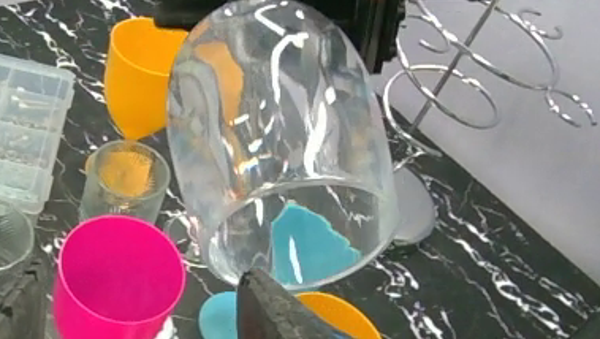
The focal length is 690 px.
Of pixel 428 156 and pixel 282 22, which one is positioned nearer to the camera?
pixel 282 22

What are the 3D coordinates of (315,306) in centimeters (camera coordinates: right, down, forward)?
(0.9, 9.2, 47.2)

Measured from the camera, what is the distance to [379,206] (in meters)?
0.205

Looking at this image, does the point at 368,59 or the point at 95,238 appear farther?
the point at 95,238

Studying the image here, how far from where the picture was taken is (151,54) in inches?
24.59

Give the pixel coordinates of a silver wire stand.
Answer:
(413, 225)

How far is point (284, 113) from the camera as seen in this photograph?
203mm

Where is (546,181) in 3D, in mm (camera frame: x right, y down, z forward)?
(289, 16, 904)

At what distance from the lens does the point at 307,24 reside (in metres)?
0.223

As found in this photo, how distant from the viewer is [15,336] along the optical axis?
0.106 metres

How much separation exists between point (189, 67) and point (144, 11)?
29.53 inches

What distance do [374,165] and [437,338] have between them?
21.66 inches

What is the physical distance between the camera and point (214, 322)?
617mm

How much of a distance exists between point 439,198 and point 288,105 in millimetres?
695

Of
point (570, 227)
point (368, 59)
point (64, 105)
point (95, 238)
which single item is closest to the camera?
point (368, 59)

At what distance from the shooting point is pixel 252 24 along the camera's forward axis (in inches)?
8.64

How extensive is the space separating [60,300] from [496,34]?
657 mm

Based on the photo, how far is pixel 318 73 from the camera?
0.212m
